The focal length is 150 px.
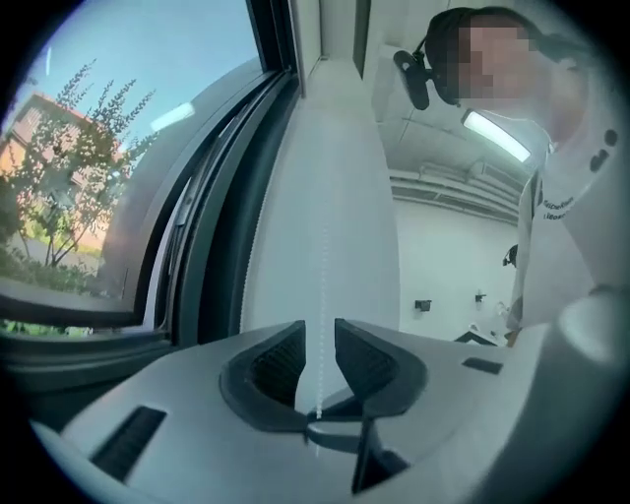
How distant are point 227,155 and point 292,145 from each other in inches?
6.01

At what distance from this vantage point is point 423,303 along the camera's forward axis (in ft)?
5.02

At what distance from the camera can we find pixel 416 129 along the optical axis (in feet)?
3.77

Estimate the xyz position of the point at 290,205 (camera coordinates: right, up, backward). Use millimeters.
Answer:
(-43, 76, -240)

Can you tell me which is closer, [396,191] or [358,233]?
[358,233]

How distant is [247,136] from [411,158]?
6.949ft

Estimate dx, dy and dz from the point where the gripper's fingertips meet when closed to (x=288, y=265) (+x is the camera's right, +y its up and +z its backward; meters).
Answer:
(-0.048, 0.031, -0.105)

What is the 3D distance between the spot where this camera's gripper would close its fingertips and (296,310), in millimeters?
101

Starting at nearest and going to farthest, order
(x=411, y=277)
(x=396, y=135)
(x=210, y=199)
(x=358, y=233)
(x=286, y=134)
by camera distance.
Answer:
1. (x=210, y=199)
2. (x=358, y=233)
3. (x=286, y=134)
4. (x=396, y=135)
5. (x=411, y=277)

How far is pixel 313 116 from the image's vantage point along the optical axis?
30.5cm

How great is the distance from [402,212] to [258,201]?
7.000 ft

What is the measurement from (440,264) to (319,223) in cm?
220.0

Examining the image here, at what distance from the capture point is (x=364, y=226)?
0.22 m

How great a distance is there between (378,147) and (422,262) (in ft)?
6.33

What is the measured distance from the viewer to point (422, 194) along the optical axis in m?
1.74

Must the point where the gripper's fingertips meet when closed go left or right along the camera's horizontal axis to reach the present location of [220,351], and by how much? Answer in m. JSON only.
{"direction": "left", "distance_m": 0.052}

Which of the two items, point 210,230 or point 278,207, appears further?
point 278,207

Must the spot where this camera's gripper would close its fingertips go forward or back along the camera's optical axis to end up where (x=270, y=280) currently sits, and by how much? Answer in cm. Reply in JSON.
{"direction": "forward", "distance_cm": 10.2}

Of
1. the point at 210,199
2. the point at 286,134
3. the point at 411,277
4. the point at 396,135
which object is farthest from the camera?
the point at 411,277

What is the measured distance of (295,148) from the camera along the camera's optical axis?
276 millimetres

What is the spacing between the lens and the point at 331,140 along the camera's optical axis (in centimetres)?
27.4

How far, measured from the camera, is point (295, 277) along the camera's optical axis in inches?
8.28

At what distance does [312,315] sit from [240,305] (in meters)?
0.10

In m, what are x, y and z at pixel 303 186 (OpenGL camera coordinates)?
(-0.022, 0.112, -0.248)

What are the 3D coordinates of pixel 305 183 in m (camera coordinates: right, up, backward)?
(-0.019, 0.118, -0.249)

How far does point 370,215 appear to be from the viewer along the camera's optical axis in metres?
0.23

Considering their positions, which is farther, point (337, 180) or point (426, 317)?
point (426, 317)
